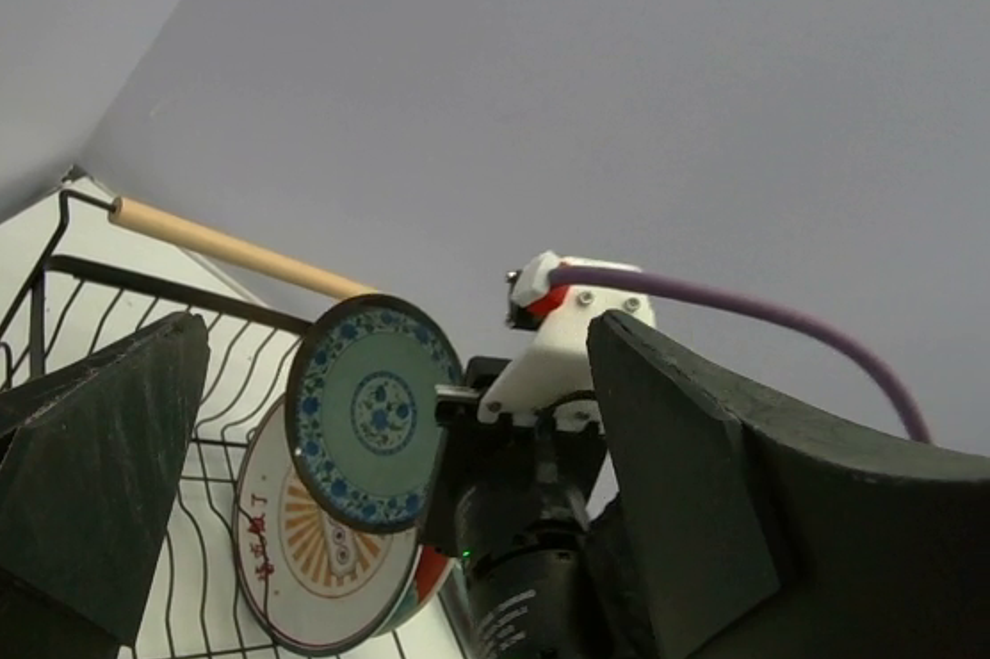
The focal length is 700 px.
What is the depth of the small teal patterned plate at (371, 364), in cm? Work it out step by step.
Actual span ≈ 14.7 cm
Edges: (334, 517), (397, 299)
Span in the image = √((397 - 334)² + (517 - 299)²) = 227 px
Depth = focal length · actual span / span in the image = 700 · 14.7 / 227 = 45.3 cm
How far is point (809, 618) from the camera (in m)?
0.07
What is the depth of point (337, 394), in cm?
46.9
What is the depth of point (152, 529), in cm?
12.1
